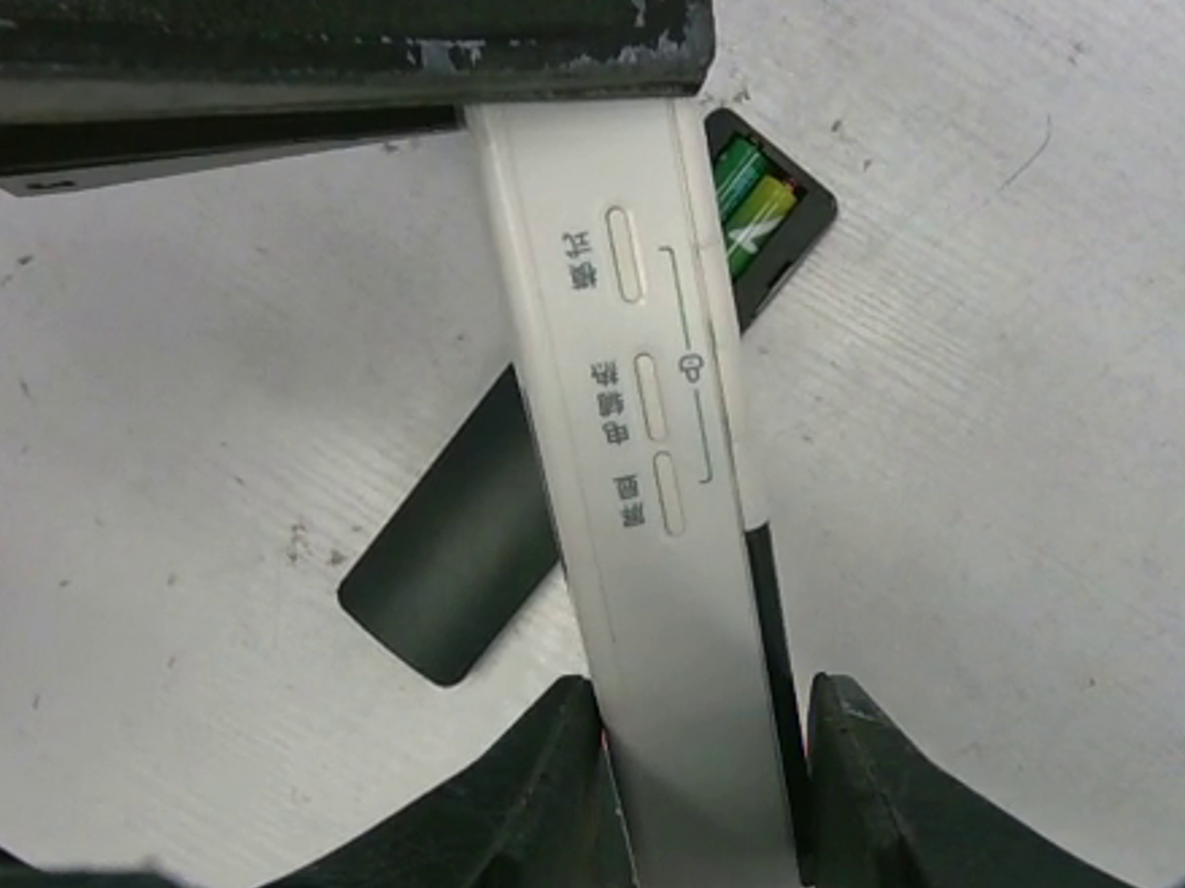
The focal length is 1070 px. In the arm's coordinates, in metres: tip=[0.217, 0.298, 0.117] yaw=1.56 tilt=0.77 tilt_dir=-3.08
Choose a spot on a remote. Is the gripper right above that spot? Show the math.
Remote: pixel (600, 187)
Going straight down, the gripper lands at: (702, 696)
Gap right in the image ≈ -0.008 m
Gap up in the image ≈ 0.061 m
Image right, in the arm's axes = (cos(yaw), sin(yaw)) = (cos(1.56), sin(1.56)) = (0.011, 1.000)
Image up, in the arm's axes = (-sin(yaw), cos(yaw)) = (-1.000, 0.011)
Move = gap right × image right + gap up × image up = -0.008 × (0.011, 1.000) + 0.061 × (-1.000, 0.011) = (-0.061, -0.007) m
Goal = tip + move = (0.217, 0.298) + (-0.061, -0.007) = (0.156, 0.291) m
Length of the move = √((-0.061)² + (-0.007)²) = 0.061 m
Lined up (within 0.02 m)? 0.061 ≥ 0.02, so no
